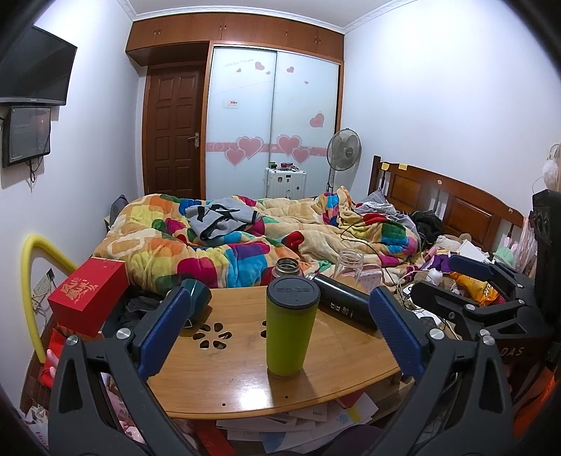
For the log: distance between the green cup at pixel (290, 326) and the wooden table at pixel (224, 379)? -> From the green cup at pixel (290, 326) to the wooden table at pixel (224, 379) it is 175 millimeters.
what depth is point (159, 212) at -> From where the picture was taken, point (159, 212) is about 1034 millimeters away.
How far into the scene is the green cup at pixel (290, 326), counting from the camera? -> From where the picture was taken, the green cup at pixel (290, 326) is about 238 millimeters away.
Which one is more distant from the lens: the wooden table at pixel (224, 379) or point (309, 182)? -> Given the wooden table at pixel (224, 379) and point (309, 182), the farther one from the lens is point (309, 182).
Range to point (191, 332)? -> Along the camera's viewing axis, point (191, 332) is 371 millimeters out.
At what distance from the camera does point (345, 58) appear? -> Looking through the camera, point (345, 58) is about 1958 millimeters away.
Estimate, in the real 3D scene, the distance from point (309, 182) to point (159, 212). -> In the real scene, point (309, 182) and point (159, 212) are separated by 1851 millimeters, point to point.
